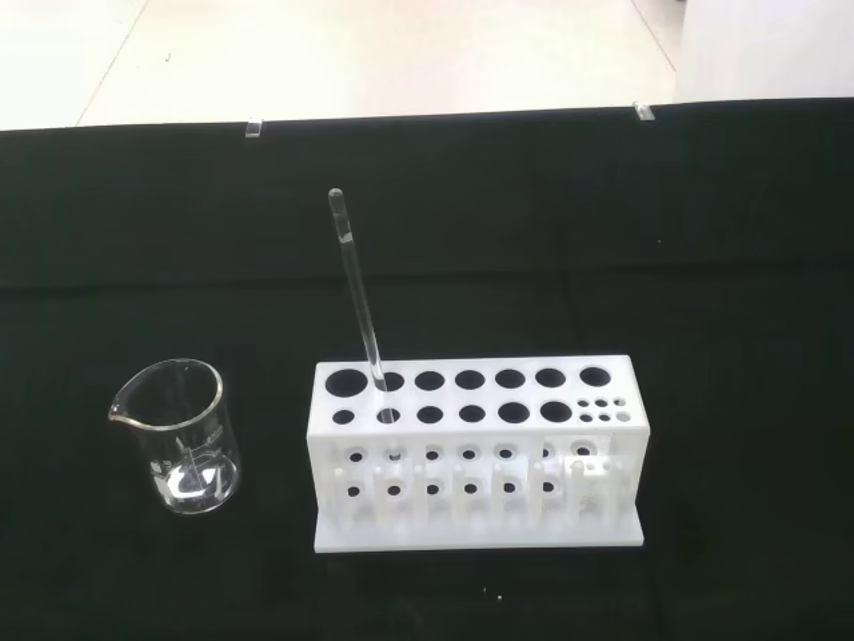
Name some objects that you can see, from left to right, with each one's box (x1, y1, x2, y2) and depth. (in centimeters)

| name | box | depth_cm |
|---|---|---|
| clear glass beaker | [108, 359, 240, 514] | 60.2 |
| white test tube rack | [307, 355, 650, 552] | 55.5 |
| glass stirring rod | [328, 188, 394, 423] | 47.2 |

